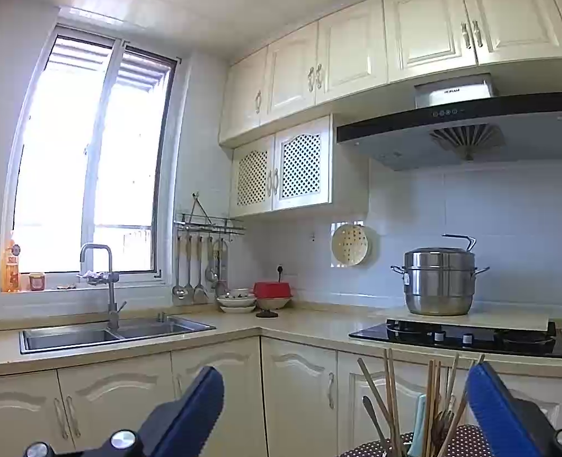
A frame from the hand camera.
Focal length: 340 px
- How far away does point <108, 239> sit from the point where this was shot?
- 151.5 cm
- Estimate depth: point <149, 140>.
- 172.1 cm
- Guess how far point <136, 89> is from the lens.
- 167.1 cm
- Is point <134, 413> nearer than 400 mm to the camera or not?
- no
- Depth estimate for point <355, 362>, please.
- 103.2 cm
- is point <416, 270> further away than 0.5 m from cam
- yes
